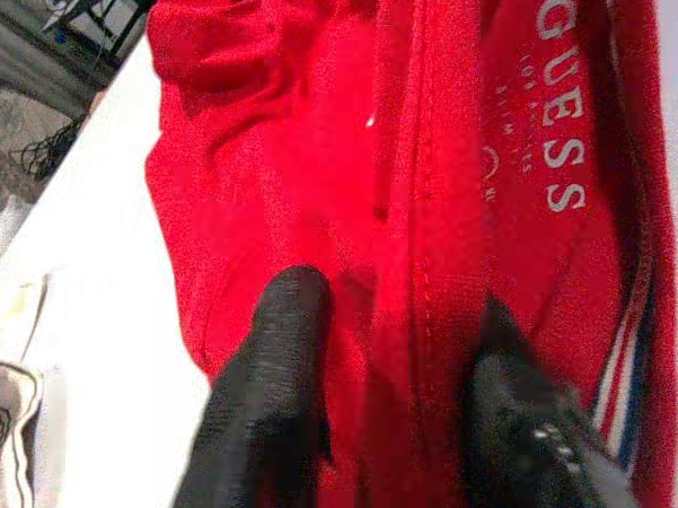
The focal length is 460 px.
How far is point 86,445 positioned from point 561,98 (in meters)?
0.263

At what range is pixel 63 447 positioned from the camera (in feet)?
0.808

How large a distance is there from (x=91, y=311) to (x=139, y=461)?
0.123m

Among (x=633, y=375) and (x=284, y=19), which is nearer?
(x=633, y=375)

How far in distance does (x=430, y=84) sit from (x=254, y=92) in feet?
0.621

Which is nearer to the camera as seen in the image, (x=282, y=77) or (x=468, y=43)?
(x=468, y=43)

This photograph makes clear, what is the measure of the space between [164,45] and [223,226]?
12.1cm

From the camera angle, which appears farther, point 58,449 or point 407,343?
point 58,449

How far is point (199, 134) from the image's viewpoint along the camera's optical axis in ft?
0.781

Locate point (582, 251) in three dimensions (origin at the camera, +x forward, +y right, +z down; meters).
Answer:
(0.112, 0.060, -0.001)

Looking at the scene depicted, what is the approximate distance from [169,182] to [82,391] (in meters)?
0.130

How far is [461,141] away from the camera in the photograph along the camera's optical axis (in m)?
0.066

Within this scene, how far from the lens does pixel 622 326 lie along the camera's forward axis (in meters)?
0.101

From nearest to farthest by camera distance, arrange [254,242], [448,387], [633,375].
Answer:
[448,387] < [633,375] < [254,242]

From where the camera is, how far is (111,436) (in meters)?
0.228

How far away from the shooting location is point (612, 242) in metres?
0.110

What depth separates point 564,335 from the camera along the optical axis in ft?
0.341

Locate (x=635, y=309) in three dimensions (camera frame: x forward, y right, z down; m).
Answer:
(0.101, 0.066, 0.012)

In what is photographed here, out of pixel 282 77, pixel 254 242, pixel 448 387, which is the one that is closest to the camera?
pixel 448 387

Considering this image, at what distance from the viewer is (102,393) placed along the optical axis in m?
0.247

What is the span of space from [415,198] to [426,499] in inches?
1.72

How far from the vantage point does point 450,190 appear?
0.065 m

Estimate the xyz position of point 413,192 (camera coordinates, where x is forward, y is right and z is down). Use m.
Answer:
(0.067, 0.011, -0.009)
